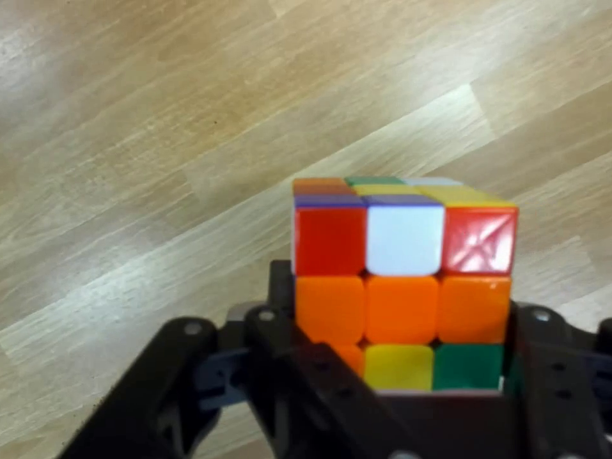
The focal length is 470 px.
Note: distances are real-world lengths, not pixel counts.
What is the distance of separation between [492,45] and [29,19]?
8.06 inches

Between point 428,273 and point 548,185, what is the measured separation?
113mm

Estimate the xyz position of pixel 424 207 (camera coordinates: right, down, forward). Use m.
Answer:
(0.032, -0.006, 0.129)

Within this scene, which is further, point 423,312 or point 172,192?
point 172,192

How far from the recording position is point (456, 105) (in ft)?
0.681

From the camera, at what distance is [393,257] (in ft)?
0.429

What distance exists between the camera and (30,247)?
0.745ft

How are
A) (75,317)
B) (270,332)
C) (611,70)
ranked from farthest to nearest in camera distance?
(75,317)
(611,70)
(270,332)

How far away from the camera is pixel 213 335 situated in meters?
0.115

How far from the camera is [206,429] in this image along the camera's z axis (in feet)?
0.380

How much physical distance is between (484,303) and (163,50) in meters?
0.170

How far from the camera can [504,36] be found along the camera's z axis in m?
0.202

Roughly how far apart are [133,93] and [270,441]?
0.545ft

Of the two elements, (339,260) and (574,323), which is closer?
(339,260)

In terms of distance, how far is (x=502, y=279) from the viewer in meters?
0.131

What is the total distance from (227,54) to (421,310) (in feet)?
0.466

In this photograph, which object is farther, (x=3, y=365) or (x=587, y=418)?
(x=3, y=365)

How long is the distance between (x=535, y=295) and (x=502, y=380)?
99 millimetres

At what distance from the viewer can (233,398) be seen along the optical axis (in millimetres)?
117

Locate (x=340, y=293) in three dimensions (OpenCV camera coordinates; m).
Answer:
(0.010, 0.018, 0.131)

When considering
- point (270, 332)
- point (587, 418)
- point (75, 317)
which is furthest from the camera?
point (75, 317)

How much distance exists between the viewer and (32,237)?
0.742ft

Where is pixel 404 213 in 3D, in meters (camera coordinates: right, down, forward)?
(0.027, -0.004, 0.129)
